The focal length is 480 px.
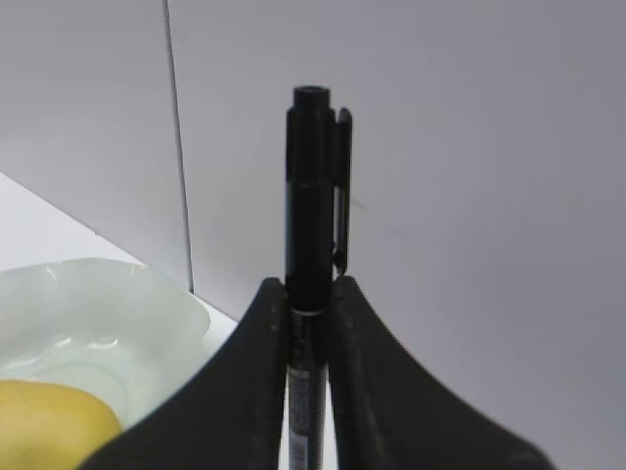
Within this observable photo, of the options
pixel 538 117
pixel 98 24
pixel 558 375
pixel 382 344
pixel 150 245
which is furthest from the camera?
pixel 150 245

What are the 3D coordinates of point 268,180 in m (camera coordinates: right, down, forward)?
(-0.030, -0.023, 0.304)

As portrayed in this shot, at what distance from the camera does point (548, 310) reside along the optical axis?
23.6 cm

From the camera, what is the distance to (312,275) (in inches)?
4.23

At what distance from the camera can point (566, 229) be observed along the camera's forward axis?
21.1 centimetres

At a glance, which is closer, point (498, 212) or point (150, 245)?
point (498, 212)

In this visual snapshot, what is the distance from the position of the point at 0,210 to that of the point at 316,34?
40.6cm

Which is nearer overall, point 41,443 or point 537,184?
point 537,184

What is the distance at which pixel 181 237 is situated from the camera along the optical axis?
0.391 m

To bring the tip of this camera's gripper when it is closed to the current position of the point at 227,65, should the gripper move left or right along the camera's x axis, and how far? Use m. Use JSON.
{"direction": "left", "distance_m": 0.050}

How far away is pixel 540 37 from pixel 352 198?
0.122m

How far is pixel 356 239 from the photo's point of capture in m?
0.283

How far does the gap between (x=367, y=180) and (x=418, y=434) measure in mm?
205

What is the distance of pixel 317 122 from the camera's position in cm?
9.5

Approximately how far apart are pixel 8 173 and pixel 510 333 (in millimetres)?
530

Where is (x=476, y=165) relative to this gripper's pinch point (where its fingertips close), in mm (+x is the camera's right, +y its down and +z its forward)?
(76, -49, 101)

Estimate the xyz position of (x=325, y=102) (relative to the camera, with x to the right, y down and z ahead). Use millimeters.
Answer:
(2, -23, 95)

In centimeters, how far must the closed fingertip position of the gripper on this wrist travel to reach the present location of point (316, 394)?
1.9

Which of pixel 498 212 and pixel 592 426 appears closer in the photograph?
pixel 498 212

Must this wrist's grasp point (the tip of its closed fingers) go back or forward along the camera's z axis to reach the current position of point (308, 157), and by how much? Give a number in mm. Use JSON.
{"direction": "back", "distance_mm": 24}

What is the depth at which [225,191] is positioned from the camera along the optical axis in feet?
1.093

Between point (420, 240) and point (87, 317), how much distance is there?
25.8 cm

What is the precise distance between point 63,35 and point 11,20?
2.87 inches

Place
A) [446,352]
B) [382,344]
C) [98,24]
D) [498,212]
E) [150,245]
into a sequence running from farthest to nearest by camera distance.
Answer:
[150,245] → [98,24] → [446,352] → [498,212] → [382,344]

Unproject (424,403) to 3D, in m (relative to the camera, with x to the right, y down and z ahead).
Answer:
(0.016, 0.027, 0.069)

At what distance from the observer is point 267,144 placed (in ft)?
0.952

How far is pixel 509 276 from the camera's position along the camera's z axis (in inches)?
9.37
